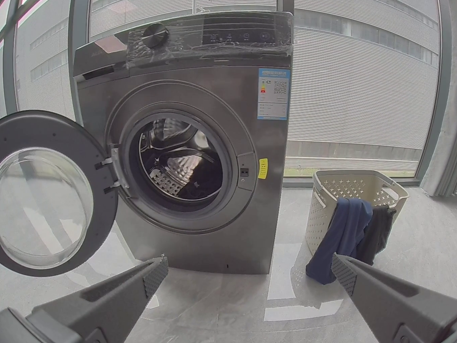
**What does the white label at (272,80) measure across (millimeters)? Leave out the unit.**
66

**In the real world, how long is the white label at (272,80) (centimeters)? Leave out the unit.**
10.7

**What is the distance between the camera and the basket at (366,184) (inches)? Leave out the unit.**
29.7

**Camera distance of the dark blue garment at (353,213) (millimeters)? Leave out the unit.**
482

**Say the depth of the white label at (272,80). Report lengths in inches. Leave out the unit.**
13.3

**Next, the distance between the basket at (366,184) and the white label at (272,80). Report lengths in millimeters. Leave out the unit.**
727

